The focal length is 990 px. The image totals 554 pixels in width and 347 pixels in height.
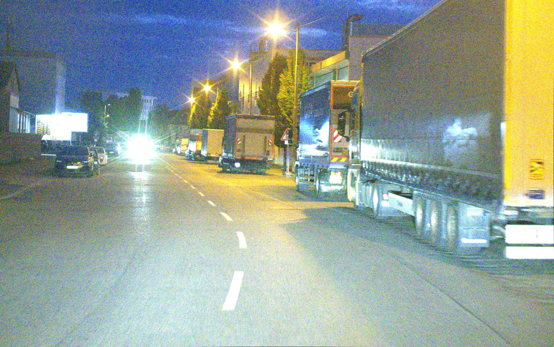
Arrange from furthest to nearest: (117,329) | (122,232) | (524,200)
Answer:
(122,232) → (524,200) → (117,329)

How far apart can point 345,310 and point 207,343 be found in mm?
2162

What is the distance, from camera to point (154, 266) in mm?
13063

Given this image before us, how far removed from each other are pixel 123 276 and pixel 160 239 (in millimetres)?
4621

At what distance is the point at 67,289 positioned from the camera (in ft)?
36.2

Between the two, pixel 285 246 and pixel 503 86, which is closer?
pixel 503 86

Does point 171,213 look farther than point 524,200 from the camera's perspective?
Yes

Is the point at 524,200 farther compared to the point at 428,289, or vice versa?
the point at 524,200

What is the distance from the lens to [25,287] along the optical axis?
11.2 meters

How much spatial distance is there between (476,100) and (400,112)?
6.81 metres

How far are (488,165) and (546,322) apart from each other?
4.39 metres

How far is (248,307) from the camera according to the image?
383 inches

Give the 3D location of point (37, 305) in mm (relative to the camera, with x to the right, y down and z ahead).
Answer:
(-2376, 1349, 9901)

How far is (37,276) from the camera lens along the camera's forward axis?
1184cm

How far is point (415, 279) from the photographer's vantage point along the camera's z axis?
11975 mm

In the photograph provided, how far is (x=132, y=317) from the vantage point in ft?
30.0

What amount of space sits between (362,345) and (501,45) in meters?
5.80

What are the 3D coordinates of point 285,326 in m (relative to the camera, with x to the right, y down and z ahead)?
(0.09, 1.36, 8.71)

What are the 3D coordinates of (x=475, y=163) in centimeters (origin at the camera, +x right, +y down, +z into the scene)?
(282, -10, 1393)

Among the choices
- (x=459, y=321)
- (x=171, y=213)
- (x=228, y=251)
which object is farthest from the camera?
(x=171, y=213)

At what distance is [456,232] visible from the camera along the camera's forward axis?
15.4 metres

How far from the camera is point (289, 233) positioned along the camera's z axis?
1829 centimetres

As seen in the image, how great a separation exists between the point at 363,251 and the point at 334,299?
4.88 meters
